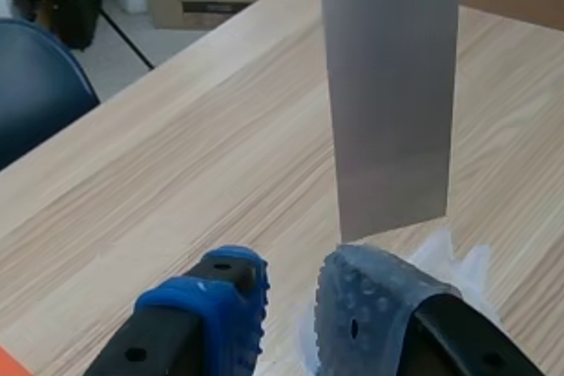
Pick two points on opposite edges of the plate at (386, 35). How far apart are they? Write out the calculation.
True span ≈ 4.6 cm
Opposite edges: (325, 38), (457, 38)
Apparent span = 457 − 325 = 132 px
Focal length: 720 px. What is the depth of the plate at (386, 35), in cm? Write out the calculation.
Distance from the camera = focal length × true span ÷ apparent span = 720 × 4.6 ÷ 132 = 25.1 cm
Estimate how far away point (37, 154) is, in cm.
61.8
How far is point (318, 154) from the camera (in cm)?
56.4
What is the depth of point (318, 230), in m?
0.507
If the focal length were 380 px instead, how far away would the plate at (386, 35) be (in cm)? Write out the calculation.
Distance from the camera = focal length × true span ÷ apparent span = 380 × 4.6 ÷ 132 = 13.2 cm
